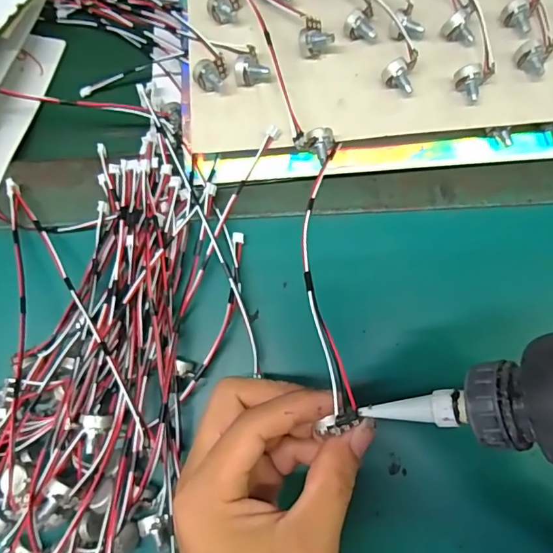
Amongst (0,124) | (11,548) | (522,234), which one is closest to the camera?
(11,548)

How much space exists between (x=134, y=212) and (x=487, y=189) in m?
0.229

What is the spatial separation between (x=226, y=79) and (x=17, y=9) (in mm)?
154

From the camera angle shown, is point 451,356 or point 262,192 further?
point 262,192

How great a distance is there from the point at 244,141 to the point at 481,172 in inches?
6.19

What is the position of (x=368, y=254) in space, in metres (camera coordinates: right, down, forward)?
(0.060, -0.014, 0.304)

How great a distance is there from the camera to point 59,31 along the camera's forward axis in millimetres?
363

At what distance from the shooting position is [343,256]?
0.303 m

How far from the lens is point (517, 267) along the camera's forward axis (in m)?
0.307

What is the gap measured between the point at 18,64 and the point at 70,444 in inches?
10.97

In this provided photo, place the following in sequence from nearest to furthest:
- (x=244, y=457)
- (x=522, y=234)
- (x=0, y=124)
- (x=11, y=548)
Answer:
(x=244, y=457) < (x=11, y=548) < (x=522, y=234) < (x=0, y=124)

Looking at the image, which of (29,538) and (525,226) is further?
(525,226)

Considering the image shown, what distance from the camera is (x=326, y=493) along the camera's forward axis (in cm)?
19.2

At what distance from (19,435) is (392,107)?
0.946ft

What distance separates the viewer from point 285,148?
292mm

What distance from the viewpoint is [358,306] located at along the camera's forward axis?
0.299 m

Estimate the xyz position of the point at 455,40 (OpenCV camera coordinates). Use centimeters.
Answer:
(11.4, -15.0, 29.8)

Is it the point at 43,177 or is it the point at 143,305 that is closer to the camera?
the point at 143,305

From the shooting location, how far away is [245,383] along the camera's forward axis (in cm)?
22.4

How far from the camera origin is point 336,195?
0.311 meters

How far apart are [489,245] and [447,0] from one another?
0.160 meters

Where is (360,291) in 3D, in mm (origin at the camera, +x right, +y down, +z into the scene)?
(54, 10, 300)

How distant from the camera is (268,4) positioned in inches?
11.94
